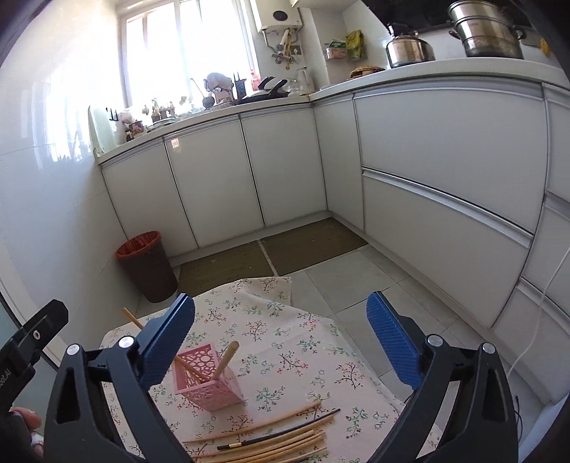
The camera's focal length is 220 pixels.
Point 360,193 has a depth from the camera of 36.9 in.
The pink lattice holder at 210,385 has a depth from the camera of 9.1 in.
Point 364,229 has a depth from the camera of 39.6 in.
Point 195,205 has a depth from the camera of 43.3 in.
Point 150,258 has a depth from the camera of 34.2 in.
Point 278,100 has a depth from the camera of 38.7 in.
